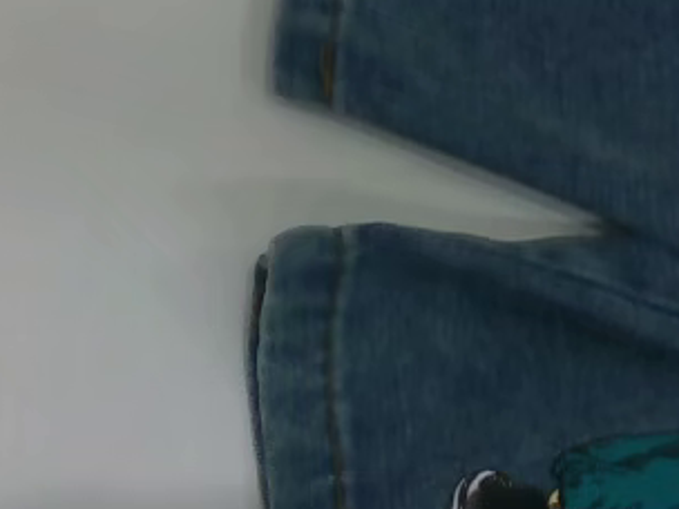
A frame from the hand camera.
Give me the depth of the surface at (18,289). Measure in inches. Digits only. 11.8
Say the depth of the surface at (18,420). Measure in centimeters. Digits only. 29.1
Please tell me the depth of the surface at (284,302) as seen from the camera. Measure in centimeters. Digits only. 30.3
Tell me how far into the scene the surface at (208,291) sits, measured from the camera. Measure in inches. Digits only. 12.0
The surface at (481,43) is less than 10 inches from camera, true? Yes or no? no
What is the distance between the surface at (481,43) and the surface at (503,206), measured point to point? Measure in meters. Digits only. 0.041
